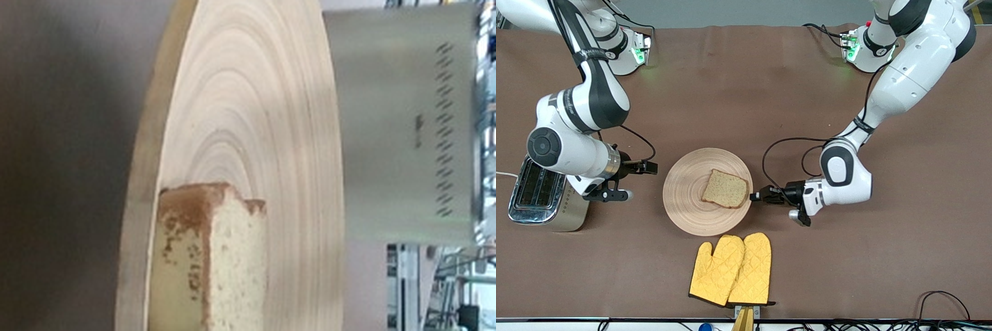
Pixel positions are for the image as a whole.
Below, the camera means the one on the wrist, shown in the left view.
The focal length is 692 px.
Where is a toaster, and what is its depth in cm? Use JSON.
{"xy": [413, 132], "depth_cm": 67.4}
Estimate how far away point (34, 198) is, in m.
0.303
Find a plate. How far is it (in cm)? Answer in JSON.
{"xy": [279, 77], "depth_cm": 31.3}
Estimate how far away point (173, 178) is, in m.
0.234
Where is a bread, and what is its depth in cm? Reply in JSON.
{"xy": [235, 291], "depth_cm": 21.7}
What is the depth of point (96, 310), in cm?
35.3
